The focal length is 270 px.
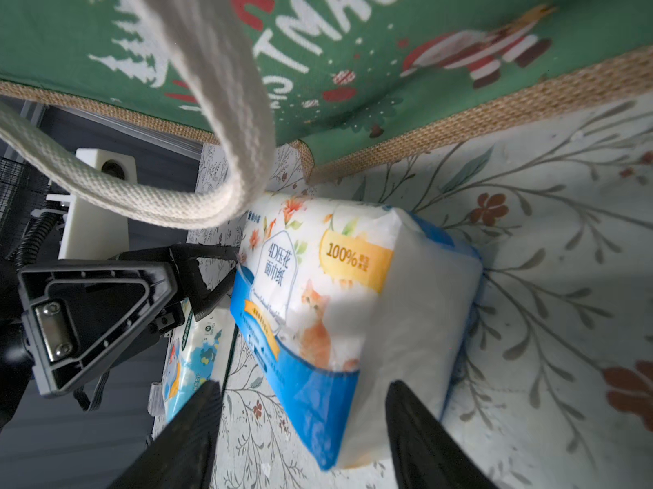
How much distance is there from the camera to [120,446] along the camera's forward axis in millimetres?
593

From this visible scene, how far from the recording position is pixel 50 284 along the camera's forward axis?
0.128 metres

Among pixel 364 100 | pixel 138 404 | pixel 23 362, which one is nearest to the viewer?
pixel 364 100

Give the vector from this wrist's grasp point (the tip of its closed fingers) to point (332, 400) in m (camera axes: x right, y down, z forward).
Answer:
(0.009, 0.001, 0.001)

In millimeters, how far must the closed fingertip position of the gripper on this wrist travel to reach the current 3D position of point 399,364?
36

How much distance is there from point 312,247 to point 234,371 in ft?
0.863

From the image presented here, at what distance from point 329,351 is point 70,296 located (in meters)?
0.139

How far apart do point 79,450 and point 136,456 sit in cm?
11.4

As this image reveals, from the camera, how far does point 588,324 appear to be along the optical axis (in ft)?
0.335

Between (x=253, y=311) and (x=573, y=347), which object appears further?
(x=253, y=311)

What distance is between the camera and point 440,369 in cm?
11.9

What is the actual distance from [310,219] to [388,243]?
0.042m

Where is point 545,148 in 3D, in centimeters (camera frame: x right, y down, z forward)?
(9.1, -3.7, 12.1)

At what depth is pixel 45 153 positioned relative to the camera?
0.114 m

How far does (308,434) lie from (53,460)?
775mm

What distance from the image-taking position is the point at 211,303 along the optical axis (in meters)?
0.221

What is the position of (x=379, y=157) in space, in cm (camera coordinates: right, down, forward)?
(3.5, -5.5, 18.9)

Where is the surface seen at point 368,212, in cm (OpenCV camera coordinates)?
(1.5, -1.1, 10.4)

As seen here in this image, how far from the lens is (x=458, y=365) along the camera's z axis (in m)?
0.132

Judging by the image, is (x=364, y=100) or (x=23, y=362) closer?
(x=364, y=100)

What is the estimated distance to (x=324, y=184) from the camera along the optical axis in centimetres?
24.1

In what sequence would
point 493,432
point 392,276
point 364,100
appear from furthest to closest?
1. point 364,100
2. point 493,432
3. point 392,276

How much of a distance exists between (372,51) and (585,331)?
117 millimetres

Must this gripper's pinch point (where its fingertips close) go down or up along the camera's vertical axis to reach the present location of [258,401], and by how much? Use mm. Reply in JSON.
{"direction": "down", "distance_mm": 92}

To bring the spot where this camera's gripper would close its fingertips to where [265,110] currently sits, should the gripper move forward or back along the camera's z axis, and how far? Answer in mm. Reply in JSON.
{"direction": "back", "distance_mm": 35}

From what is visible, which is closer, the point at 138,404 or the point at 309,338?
the point at 309,338

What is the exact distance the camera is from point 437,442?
6.9 cm
